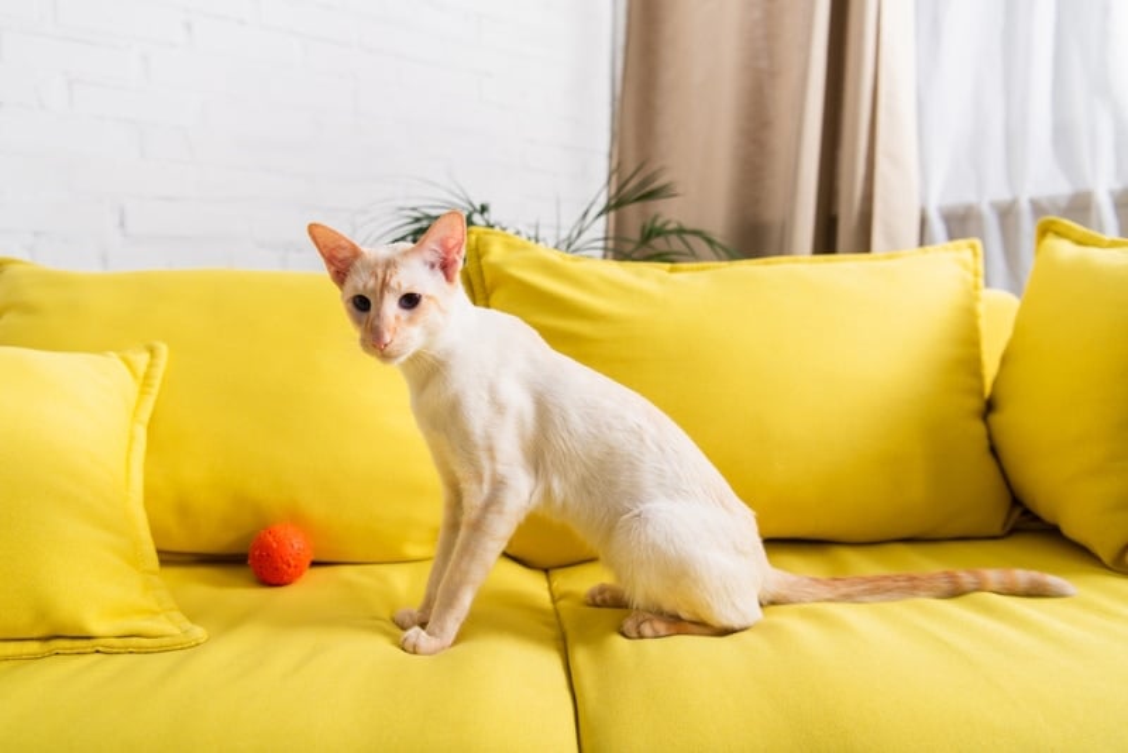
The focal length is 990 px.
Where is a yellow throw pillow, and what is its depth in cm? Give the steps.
Position in the image: (786, 378)
Endpoints: (464, 277), (989, 446)
Span in pixels = sqrt((989 - 464)**2 + (446 - 277)**2) = 552 px
Actual span ~ 60.2 cm
Depth = focal length * actual span / span in pixels = 990 * 60.2 / 552 = 108.0 cm
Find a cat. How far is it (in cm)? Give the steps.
Position in the image: (574, 466)
Endpoints: (309, 234), (1065, 595)
Span in pixels = sqrt((1065 - 309)**2 + (595 - 234)**2) = 838 px
Actual span ~ 74.5 cm
Depth = focal length * actual span / span in pixels = 990 * 74.5 / 838 = 88.0 cm
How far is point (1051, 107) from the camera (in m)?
1.380
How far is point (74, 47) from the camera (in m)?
1.380
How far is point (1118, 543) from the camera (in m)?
0.966
